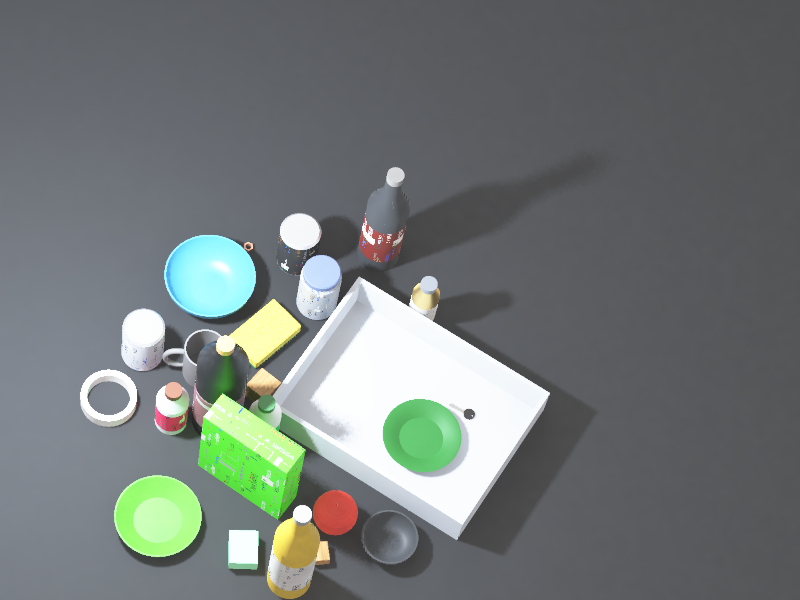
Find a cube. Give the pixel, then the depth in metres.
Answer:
(261, 385), 4.760 metres

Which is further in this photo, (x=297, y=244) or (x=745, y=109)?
(x=745, y=109)

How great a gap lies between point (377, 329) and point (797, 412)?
0.774 metres

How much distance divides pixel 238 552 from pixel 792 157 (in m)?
1.335

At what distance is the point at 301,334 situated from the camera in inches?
191.37

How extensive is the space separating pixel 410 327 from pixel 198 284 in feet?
1.277

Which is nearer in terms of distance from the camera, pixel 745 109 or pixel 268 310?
pixel 268 310

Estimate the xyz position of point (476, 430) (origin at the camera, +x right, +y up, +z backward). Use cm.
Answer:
(13.6, -23.2, -481.3)

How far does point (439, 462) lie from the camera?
4764 millimetres

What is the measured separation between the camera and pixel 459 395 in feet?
15.877

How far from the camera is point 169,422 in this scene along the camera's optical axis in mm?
4699

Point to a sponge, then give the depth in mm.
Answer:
[266,333], 4823 mm

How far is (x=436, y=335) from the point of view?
483.2 centimetres

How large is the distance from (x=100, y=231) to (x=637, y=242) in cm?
98.8

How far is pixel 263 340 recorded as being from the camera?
4816 mm

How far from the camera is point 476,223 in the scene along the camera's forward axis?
499.9 cm

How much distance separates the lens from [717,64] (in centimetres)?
520.9

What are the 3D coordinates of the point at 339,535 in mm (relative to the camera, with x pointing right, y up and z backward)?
(-105, -408, -4701)
